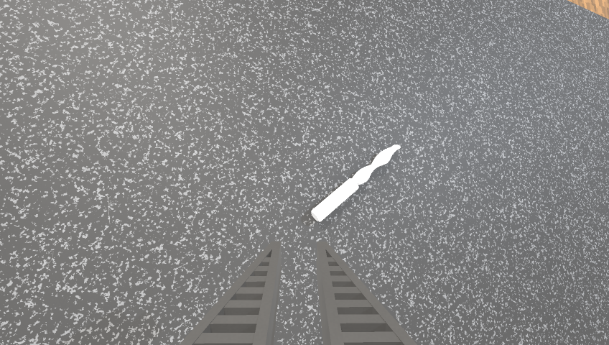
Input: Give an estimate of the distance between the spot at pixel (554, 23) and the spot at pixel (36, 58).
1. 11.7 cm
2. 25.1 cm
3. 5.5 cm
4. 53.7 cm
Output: 4.
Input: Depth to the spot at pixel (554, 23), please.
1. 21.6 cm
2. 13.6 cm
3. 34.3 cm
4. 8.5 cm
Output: 3.
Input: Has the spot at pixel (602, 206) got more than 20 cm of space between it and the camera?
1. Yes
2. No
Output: 1.
